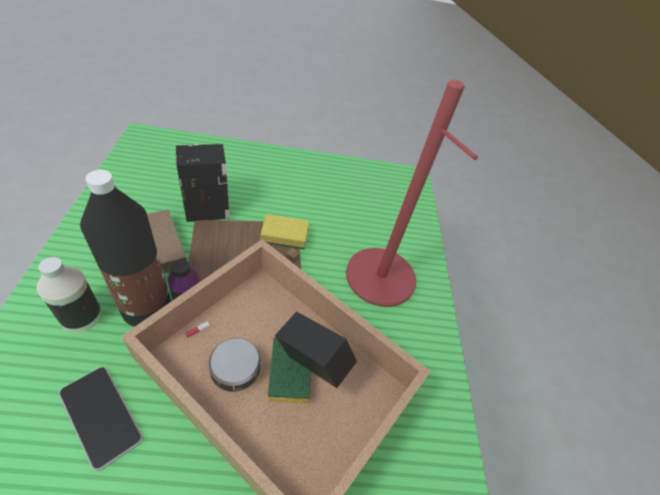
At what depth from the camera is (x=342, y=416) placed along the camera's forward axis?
0.669m

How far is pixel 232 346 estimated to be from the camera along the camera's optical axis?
0.686m

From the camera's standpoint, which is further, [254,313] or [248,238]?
[248,238]

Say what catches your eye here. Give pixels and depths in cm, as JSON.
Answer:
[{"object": "bottle", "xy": [124, 249], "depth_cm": 57.5}, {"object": "sponge", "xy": [285, 231], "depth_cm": 88.7}, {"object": "box", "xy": [203, 181], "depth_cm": 83.2}, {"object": "phone", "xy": [101, 418], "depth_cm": 61.5}]

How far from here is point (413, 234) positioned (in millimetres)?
985

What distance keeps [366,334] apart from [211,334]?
0.924 ft

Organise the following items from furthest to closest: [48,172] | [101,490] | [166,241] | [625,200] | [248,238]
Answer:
[625,200] > [48,172] > [248,238] > [166,241] > [101,490]

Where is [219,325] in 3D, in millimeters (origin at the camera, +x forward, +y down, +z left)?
(747, 145, 205)

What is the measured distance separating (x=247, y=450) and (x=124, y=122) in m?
2.079

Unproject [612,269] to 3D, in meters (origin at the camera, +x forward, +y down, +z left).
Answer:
(1.958, 0.107, -1.389)

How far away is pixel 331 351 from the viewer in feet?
1.961

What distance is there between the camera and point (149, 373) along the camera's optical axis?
64.7 centimetres

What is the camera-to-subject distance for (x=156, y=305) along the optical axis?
0.703 m

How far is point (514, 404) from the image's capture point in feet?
4.683

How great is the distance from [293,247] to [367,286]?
7.38 inches

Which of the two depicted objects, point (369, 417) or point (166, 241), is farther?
point (166, 241)

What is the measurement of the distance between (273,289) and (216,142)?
1.707 ft

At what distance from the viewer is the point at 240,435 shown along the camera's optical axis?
629 mm
